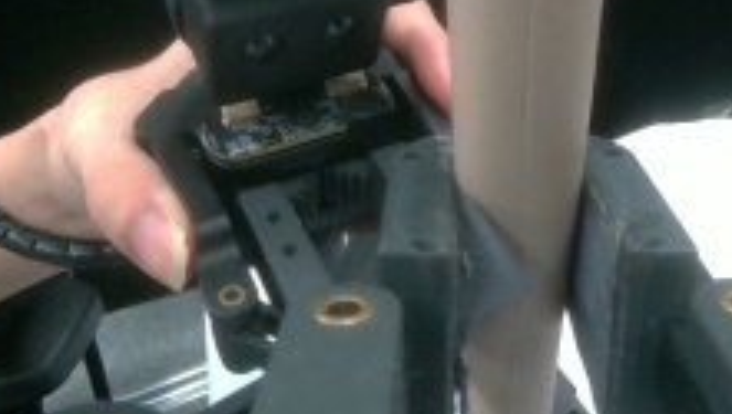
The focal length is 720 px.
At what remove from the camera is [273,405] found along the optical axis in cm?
5.6

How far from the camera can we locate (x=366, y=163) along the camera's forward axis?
183 mm

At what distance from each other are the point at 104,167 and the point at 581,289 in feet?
0.412

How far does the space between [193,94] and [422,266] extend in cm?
12.7

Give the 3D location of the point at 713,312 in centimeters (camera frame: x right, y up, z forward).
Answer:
(3.3, -1.0, 6.6)

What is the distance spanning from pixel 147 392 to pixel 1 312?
3.166 feet

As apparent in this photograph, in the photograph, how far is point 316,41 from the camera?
0.171 meters

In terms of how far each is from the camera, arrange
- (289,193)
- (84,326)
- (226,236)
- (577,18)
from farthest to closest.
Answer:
(84,326)
(289,193)
(226,236)
(577,18)

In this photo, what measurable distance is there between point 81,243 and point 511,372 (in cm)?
18.9

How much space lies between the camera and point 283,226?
0.523ft

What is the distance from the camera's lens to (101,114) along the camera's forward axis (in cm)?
19.0

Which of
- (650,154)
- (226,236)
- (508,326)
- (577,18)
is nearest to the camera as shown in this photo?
(577,18)

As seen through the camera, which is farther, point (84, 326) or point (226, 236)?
point (84, 326)

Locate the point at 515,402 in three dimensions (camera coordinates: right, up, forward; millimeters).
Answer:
(24, -31, 114)

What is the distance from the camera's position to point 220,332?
143mm

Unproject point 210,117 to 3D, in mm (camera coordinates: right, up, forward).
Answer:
(-37, 22, 177)

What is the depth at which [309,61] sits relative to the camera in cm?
17.6

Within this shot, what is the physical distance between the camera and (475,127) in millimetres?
78

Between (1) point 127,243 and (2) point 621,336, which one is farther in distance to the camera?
(1) point 127,243

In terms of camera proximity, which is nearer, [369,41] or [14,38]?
[369,41]

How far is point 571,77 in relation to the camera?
0.244ft

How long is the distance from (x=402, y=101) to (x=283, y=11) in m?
0.041

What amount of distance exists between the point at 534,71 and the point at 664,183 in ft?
1.598
